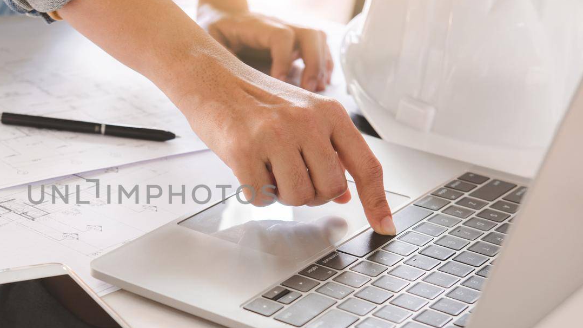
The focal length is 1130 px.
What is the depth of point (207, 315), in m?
0.631
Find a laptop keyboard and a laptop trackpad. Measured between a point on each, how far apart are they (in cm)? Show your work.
Laptop keyboard: pixel (405, 273), depth ≈ 66.7 cm
Laptop trackpad: pixel (285, 224), depth ≈ 72.9 cm
Difference in the image plane ≈ 6.9 cm
Depth difference = 72.9 - 66.7 = 6.2 cm
Distance = √(difference in the image plane² + depth difference²) = √(6.9² + 6.2²) = 9.3 cm
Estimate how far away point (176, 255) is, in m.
0.680
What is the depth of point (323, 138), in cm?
73.2
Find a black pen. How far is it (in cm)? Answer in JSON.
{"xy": [84, 127], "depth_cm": 87.4}
